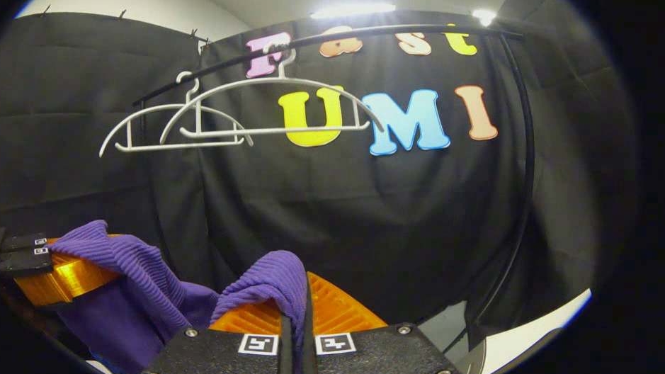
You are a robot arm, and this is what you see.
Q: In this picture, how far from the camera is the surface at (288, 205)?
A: roughly 1.000 meters
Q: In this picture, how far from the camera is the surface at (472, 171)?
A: roughly 0.866 meters
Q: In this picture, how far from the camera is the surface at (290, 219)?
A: roughly 1.000 meters
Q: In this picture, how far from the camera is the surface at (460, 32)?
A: roughly 0.256 meters
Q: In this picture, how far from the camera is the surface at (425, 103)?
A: roughly 0.898 meters
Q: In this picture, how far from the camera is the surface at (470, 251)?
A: roughly 0.932 meters
